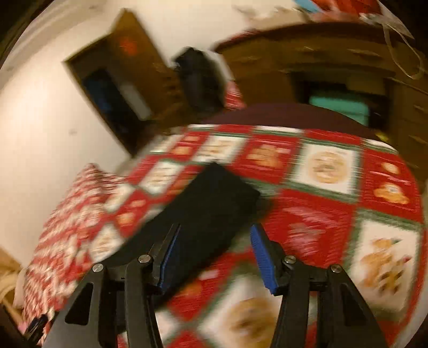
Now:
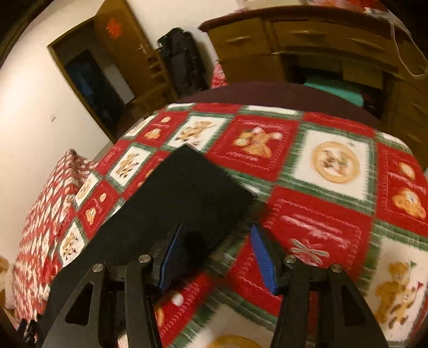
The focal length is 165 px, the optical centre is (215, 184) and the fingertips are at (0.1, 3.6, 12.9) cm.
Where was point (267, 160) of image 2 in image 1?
[273, 169]
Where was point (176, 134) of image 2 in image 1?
[199, 150]
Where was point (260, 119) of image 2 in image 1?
[268, 137]
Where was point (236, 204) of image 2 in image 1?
[247, 203]
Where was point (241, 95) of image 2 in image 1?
[253, 117]
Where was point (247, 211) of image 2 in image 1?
[256, 207]
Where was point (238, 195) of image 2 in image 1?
[249, 196]
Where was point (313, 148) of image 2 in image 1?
[309, 158]
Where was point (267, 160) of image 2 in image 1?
[274, 169]
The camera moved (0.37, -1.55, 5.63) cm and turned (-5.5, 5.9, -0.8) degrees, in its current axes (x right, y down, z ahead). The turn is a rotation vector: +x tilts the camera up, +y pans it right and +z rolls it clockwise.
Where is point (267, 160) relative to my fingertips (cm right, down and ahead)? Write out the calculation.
Same point in image 1: (273, 169)
Lens distortion: too large to triangulate
Depth ~ 17.3 cm
Right of the camera ~ 5.6 cm
Down from the camera ~ -2.6 cm
Offset = (right, down, depth) - fingertips = (5.6, -2.6, 17.3) - (0.1, 3.6, 12.9) = (5.5, -6.2, 4.4) cm
Would closing now pinch that exact spot? no
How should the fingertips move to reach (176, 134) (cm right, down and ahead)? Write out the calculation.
Same point in image 1: (199, 150)
Lens distortion: small
With the camera's turn undone = (199, 150) rotated by (5.5, -5.9, 0.8) degrees = (182, 132)
Disparity in x = 182 - 176 = 6 px, too small to triangulate
Depth ~ 27.1 cm
Right of the camera ~ -6.8 cm
Down from the camera ~ -8.7 cm
Offset = (right, down, depth) - fingertips = (-6.8, -8.7, 27.1) - (0.1, 3.6, 12.9) = (-6.9, -12.3, 14.2) cm
Would closing now pinch that exact spot? no
